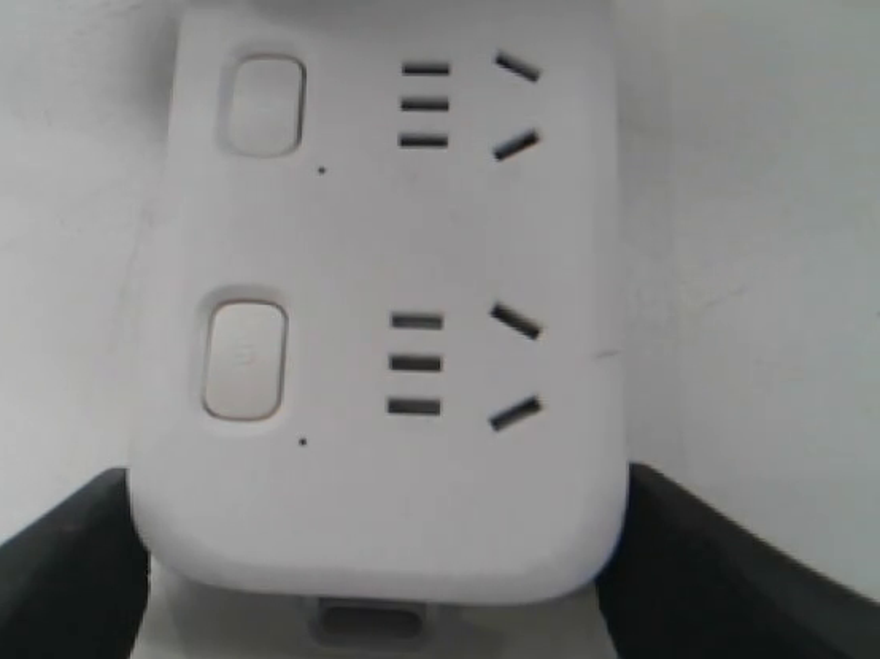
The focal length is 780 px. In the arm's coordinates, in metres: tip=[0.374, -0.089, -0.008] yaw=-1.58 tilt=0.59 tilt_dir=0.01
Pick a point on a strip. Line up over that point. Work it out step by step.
Strip: pixel (372, 477)
Where the gripper would land: (379, 554)
Gap right in the picture ≈ -0.001 m
Gap up in the picture ≈ 0.010 m
Picture right, in the arm's axes = (cos(yaw), sin(yaw)) = (cos(-1.58), sin(-1.58)) = (-0.009, -1.000)
Picture up, in the arm's axes = (-sin(yaw), cos(yaw)) = (1.000, -0.009)
Move = gap right × picture right + gap up × picture up = -0.001 × (-0.009, -1.000) + 0.010 × (1.000, -0.009) = (0.010, 0.001) m
New position = tip + move = (0.374, -0.089) + (0.010, 0.001) = (0.384, -0.088) m
Distance to move = √(0.010² + 0.001²) = 0.010 m
Already lined up (within 0.02 m)? 0.010 < 0.02, so yes
